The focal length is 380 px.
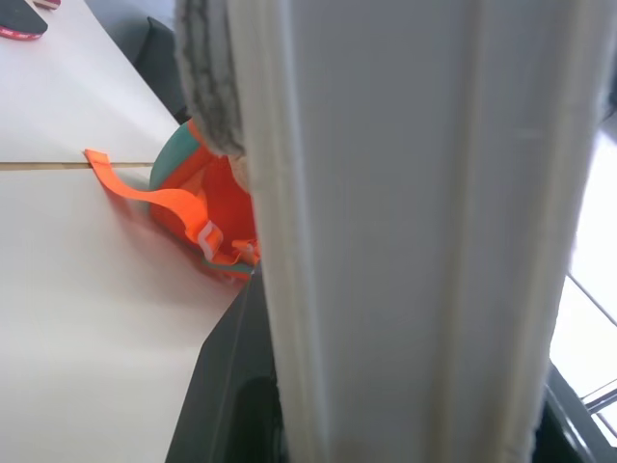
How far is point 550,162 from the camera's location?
0.052 m

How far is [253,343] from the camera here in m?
0.062
